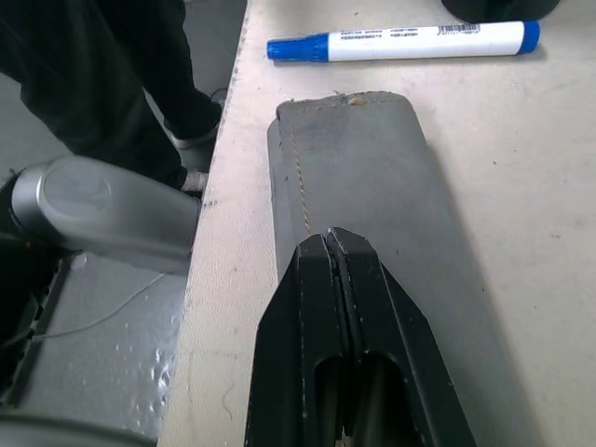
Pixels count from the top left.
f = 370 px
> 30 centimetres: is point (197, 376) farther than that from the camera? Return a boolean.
false
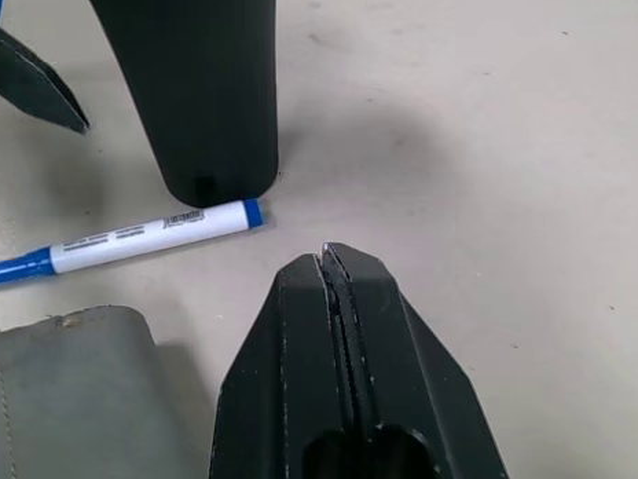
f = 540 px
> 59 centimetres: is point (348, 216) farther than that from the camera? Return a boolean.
false
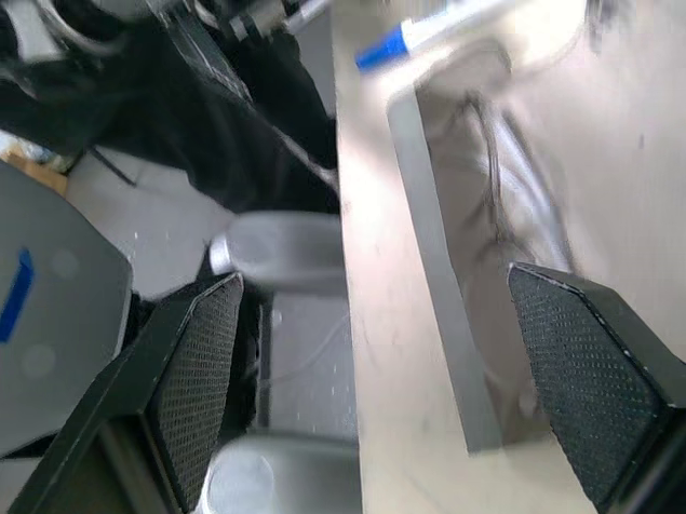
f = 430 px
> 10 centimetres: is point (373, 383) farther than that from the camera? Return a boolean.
true
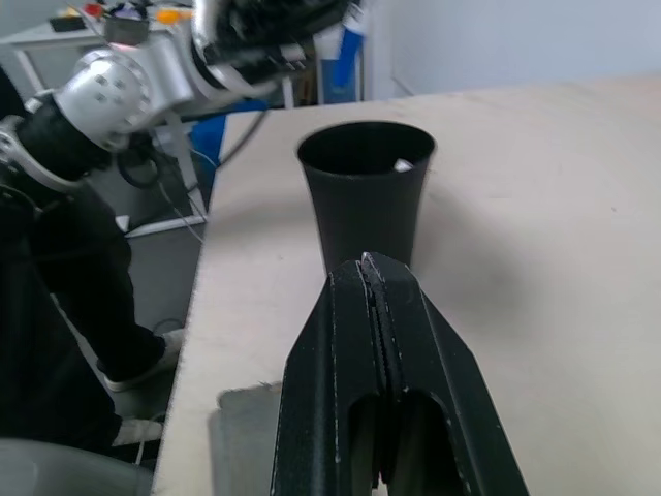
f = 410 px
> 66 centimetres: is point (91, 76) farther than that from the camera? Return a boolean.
false
